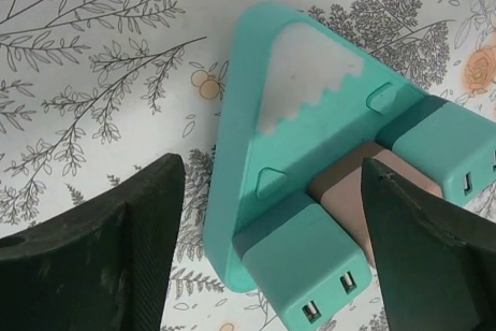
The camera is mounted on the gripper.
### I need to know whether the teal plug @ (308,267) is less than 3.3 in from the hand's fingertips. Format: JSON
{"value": true}

